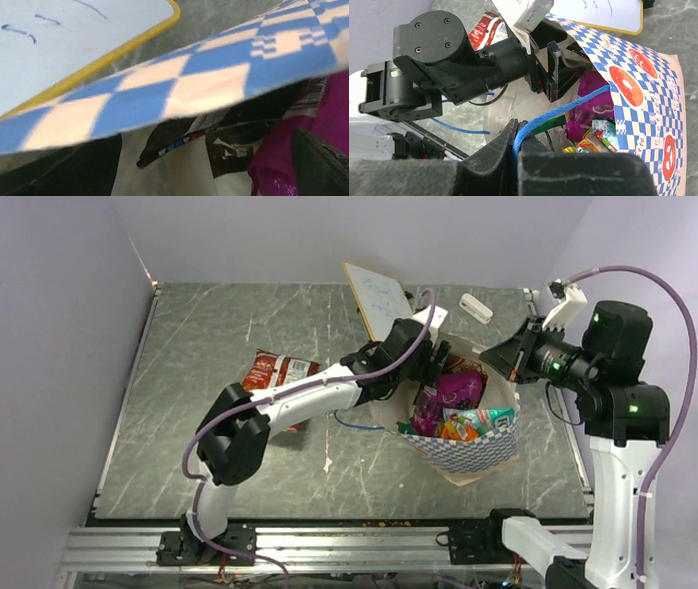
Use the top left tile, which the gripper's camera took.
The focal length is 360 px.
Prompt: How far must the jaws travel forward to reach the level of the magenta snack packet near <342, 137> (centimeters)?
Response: The magenta snack packet near <342, 137> is 1.9 centimeters ahead.

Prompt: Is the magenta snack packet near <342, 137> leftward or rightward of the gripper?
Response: I'd say right.

